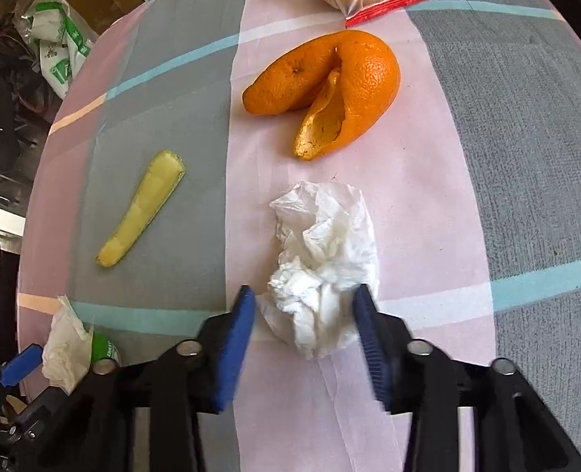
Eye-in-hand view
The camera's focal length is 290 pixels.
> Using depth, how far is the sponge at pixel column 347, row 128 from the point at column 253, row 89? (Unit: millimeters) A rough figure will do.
I don't see the sponge anywhere in the frame.
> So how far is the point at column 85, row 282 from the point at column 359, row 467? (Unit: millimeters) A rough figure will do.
~221 mm
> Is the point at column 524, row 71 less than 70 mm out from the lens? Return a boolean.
false
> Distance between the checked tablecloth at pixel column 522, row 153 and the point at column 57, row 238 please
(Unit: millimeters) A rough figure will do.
About 361 mm apart.
